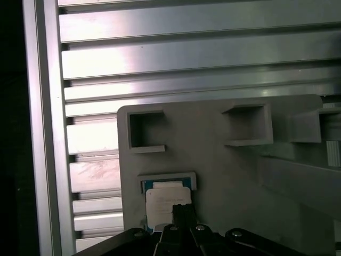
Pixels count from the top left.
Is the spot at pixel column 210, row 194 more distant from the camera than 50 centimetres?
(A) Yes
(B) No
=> B
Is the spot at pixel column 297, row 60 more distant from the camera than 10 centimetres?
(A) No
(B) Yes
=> B
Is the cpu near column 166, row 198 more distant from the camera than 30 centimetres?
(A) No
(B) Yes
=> A
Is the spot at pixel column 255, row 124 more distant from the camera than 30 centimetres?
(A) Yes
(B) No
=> B
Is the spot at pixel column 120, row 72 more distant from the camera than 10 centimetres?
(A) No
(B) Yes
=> B
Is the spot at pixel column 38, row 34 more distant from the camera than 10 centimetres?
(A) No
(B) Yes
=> B
